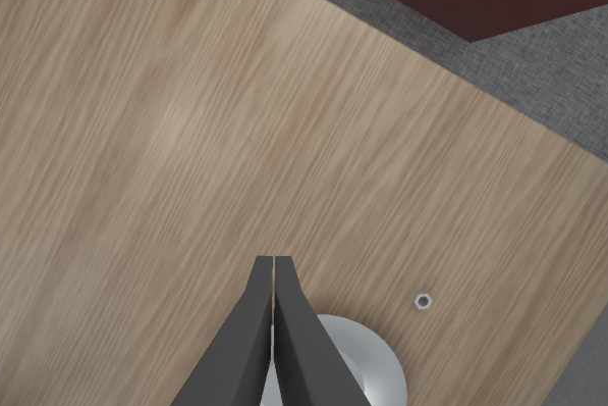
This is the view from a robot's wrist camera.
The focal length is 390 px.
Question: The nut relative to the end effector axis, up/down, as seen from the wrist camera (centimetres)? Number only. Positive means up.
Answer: -15.0

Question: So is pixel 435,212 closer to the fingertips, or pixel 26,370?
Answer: pixel 435,212

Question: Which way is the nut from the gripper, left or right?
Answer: right

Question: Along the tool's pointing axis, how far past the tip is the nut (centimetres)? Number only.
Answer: 24.6

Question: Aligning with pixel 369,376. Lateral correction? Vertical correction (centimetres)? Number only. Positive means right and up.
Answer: 9.4, -22.8

